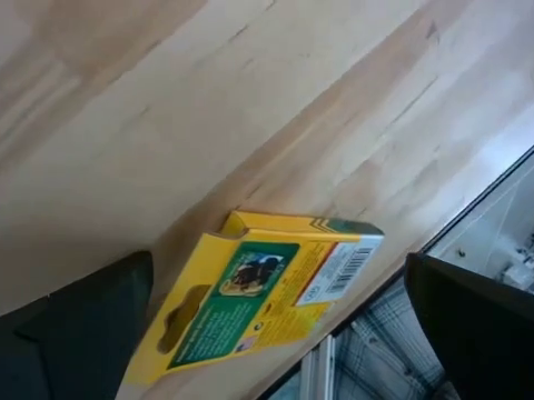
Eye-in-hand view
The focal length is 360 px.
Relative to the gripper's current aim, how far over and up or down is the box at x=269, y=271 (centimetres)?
0.1 centimetres left, 1.5 centimetres down
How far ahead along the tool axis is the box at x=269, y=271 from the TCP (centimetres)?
2.3 centimetres
